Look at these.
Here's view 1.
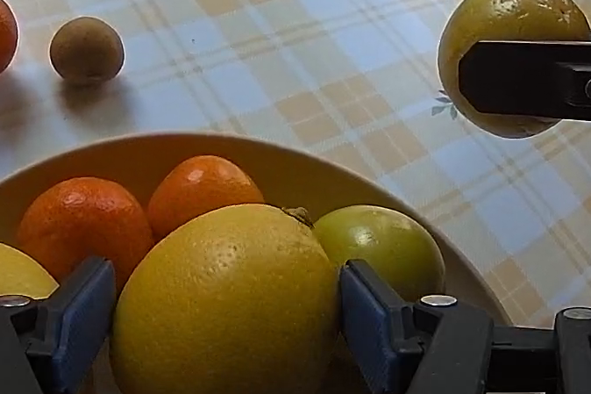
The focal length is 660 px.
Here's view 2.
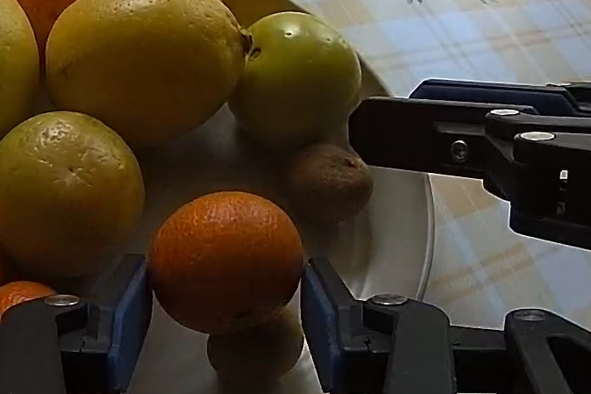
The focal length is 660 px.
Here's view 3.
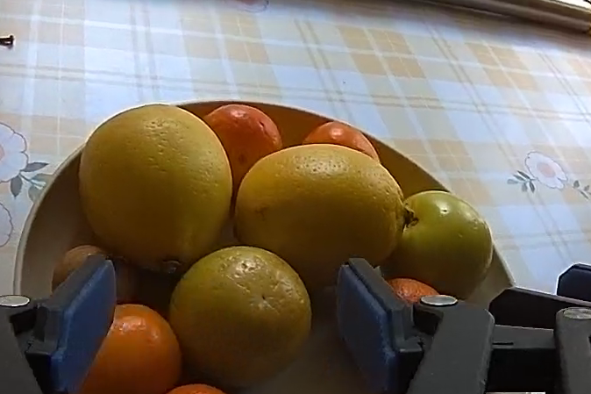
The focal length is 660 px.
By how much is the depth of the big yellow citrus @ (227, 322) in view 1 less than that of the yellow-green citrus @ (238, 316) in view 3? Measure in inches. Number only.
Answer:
2.9
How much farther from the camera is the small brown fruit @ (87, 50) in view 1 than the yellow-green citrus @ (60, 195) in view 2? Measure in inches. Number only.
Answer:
3.3
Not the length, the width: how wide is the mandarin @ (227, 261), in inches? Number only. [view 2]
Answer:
1.4
